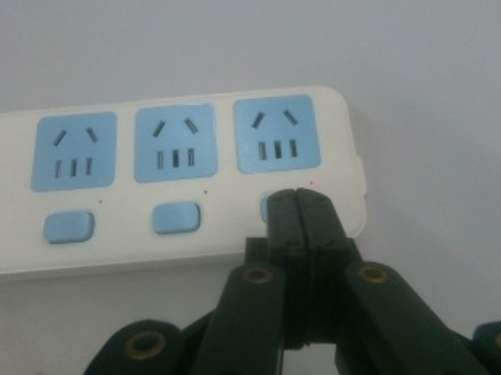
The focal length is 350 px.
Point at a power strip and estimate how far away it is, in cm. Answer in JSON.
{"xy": [118, 186], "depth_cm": 14.1}
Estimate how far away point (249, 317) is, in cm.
6.0
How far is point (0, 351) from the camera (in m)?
0.150
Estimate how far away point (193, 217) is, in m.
0.136
